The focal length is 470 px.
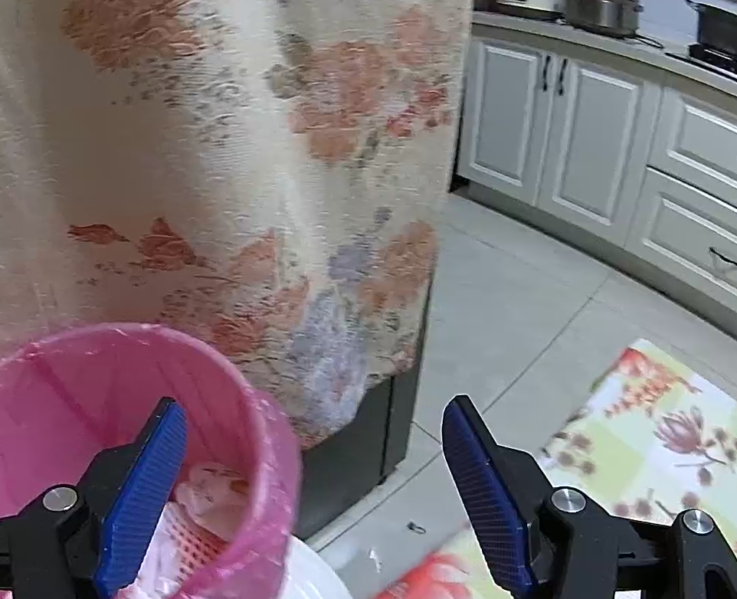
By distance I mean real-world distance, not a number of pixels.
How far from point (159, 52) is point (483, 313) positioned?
1259mm

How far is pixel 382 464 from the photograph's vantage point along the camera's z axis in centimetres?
86.9

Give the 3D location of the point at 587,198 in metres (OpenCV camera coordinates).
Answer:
(0.786, -0.351, 1.526)

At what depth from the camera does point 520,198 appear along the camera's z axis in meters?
1.749

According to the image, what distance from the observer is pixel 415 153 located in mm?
467

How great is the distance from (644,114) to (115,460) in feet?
5.252

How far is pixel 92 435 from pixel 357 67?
383mm

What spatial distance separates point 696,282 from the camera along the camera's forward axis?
1.315 m

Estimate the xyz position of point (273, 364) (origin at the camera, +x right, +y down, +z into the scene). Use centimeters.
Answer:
(-8.1, 5.6, 39.9)

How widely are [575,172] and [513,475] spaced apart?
166.5 centimetres

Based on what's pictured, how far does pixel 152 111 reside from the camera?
238 mm

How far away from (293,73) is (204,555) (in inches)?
14.71

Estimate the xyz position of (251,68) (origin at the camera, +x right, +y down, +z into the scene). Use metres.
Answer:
(-0.073, -0.151, 0.276)

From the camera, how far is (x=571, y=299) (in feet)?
4.716

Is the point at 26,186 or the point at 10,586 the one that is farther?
the point at 26,186

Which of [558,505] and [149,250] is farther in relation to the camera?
[149,250]

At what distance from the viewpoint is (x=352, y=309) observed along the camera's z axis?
0.505 meters

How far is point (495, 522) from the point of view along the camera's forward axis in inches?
3.23

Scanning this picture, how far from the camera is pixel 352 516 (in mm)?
880

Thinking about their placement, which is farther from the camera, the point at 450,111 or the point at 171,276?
the point at 450,111

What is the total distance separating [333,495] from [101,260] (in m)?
0.637

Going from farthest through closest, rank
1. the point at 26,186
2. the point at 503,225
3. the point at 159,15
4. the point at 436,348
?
the point at 503,225 → the point at 436,348 → the point at 26,186 → the point at 159,15

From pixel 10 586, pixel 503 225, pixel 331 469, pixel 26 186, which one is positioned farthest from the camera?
pixel 503 225
